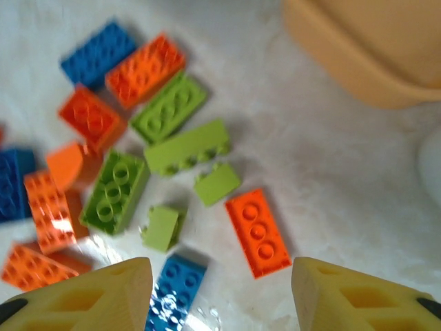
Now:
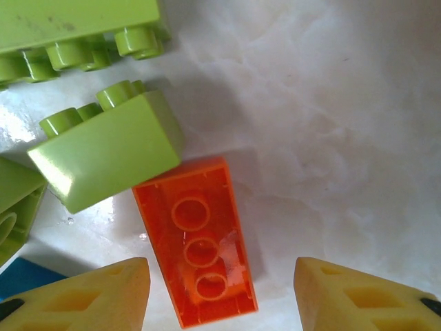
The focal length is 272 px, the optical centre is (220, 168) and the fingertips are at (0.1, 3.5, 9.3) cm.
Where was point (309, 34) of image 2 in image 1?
[284, 134]
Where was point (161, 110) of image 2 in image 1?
[232, 169]
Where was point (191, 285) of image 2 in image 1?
[255, 252]
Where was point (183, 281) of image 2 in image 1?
[251, 250]
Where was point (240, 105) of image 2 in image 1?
[262, 166]
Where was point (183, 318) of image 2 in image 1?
[254, 272]
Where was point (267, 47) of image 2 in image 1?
[269, 142]
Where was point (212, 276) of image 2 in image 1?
[264, 246]
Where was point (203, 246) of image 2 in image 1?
[257, 230]
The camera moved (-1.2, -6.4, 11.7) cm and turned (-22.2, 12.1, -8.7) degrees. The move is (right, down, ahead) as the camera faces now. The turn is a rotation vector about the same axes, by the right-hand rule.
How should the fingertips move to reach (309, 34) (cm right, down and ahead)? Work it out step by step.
In image 1: (284, 134)
Lens distortion: small
Without the rotation = (284, 134) rotated by (22.2, -12.1, 8.7) degrees = (243, 26)
Shift in x = 243 - 309 = -66 px
Pixels from centre = 243 - 220 = 23 px
Depth = (focal length * move right - pixels from centre * move ahead) / shift = (272 * (-1.2) - 23 * 11.7) / (-66) = (-326.4 - 269.1) / (-66) = -595.5 / (-66) = 9.0 cm
Right of the camera = (x - centre x) * depth / focal length = (309 - 220) * 9.0 / 272 = 2.9 cm
Down from the camera = (y - centre y) * depth / focal length = (34 - 168) * 9.0 / 272 = -4.4 cm
Offset = (right, down, depth) - fingertips = (2.9, -4.4, 9.0) - (0.1, 3.5, 9.3) = (2.8, -7.9, -0.3) cm
Would closing now pinch that exact spot? no
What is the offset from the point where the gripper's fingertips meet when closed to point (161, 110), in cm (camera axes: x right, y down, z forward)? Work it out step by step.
In image 1: (232, 169)
Lens distortion: small
Without the rotation = (232, 169) rotated by (22.2, -12.1, 8.7) degrees = (181, 55)
Shift in y = 55 - 110 = -55 px
Pixels from centre = 55 - 168 = -113 px
Depth = (focal length * move down - pixels from centre * move ahead) / shift = (272 * (-6.4) - (-113) * 11.7) / (-55) = (-1740.8 - (-1322.1)) / (-55) = -418.7 / (-55) = 7.6 cm
Right of the camera = (x - centre x) * depth / focal length = (161 - 220) * 7.6 / 272 = -1.6 cm
Down from the camera = (y - centre y) * depth / focal length = (110 - 168) * 7.6 / 272 = -1.6 cm
Offset = (right, down, depth) - fingertips = (-1.6, -1.6, 7.6) - (0.1, 3.5, 9.3) = (-1.7, -5.1, -1.7) cm
Would closing now pinch that exact spot? no
